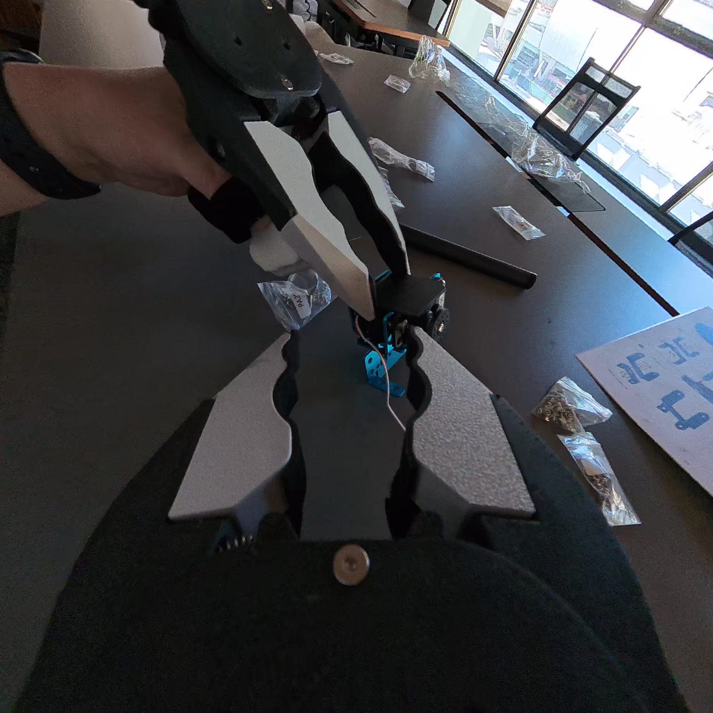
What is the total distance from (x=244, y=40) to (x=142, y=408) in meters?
0.18

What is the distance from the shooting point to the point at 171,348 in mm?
184

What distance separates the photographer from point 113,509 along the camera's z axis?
62 millimetres

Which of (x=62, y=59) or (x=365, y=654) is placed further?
(x=62, y=59)

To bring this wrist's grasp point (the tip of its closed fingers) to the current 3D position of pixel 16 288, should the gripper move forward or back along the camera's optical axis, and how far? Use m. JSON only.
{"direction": "forward", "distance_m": 0.027}

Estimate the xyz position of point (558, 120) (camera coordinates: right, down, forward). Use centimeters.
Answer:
(144.0, -168.4, 213.5)

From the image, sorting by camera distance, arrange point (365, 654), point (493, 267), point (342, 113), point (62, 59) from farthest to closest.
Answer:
1. point (62, 59)
2. point (493, 267)
3. point (342, 113)
4. point (365, 654)

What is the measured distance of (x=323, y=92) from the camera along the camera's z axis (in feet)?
0.53

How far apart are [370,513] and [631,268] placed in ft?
1.52

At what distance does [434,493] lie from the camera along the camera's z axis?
0.07 meters

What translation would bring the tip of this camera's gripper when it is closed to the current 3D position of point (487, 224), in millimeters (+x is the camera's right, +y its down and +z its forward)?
(158, -145, 204)

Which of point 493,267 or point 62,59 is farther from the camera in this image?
point 62,59

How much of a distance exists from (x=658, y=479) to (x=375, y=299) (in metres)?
0.25

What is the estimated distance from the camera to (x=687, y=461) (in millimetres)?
226

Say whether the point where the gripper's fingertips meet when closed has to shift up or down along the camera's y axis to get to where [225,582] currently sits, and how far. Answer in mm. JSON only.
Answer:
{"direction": "down", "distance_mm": 50}

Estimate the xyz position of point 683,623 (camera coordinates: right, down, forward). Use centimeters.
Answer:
(18.6, 15.2, 17.0)

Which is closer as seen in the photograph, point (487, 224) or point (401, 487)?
point (401, 487)

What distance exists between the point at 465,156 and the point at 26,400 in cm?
54.5

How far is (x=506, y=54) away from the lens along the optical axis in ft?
10.91

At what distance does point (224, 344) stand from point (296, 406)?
0.06 m

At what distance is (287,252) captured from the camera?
160 mm

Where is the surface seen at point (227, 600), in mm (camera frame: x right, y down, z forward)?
(-20, 38, 46)

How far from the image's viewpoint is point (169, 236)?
0.23 m

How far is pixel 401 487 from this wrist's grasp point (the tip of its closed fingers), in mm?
95

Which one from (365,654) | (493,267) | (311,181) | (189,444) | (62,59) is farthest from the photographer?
(62,59)

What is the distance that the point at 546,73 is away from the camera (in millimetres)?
3089

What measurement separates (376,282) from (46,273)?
0.21m
